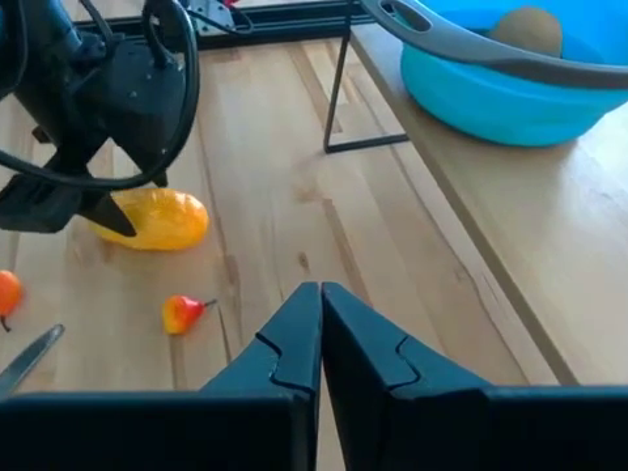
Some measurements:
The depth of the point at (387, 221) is 0.436m.
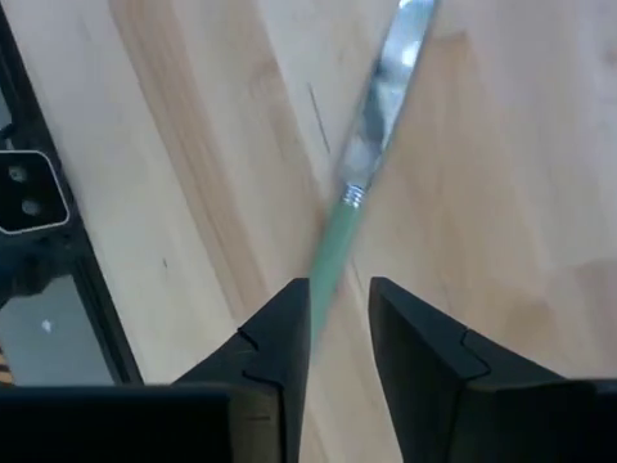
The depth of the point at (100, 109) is 0.233m.
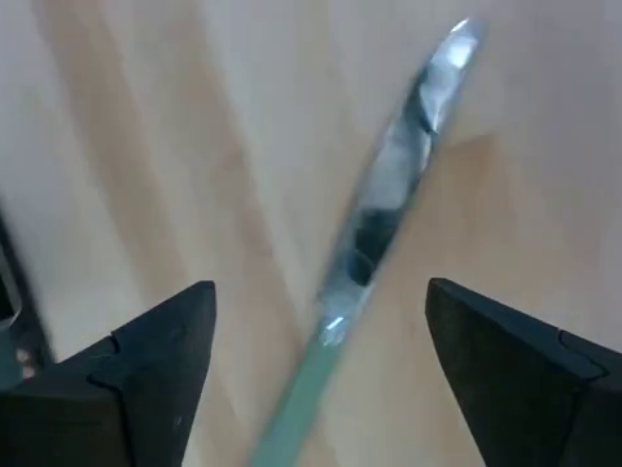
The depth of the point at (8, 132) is 0.199m.
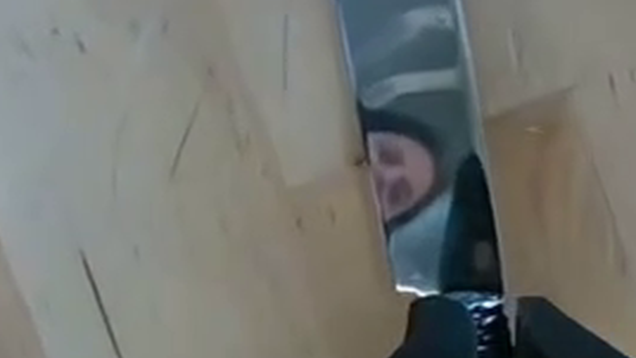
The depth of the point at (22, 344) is 0.124m.
